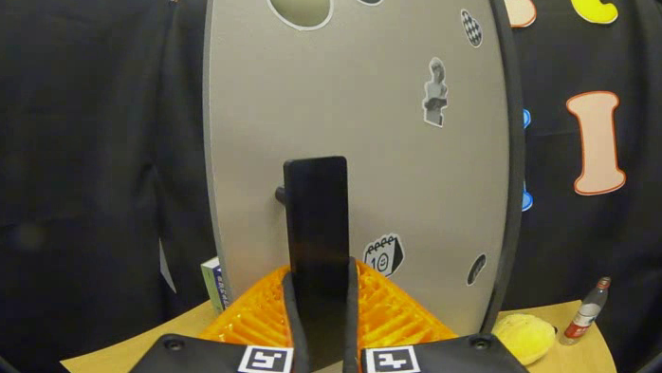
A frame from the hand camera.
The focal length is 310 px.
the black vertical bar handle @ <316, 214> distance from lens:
139 millimetres
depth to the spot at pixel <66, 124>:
688 millimetres
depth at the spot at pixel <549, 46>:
491 millimetres
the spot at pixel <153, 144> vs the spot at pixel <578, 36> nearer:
the spot at pixel <578, 36>
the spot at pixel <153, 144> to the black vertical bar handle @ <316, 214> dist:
1021 millimetres
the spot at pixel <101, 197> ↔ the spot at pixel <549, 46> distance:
1314 millimetres
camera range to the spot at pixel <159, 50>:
931 millimetres
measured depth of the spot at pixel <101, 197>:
791 millimetres
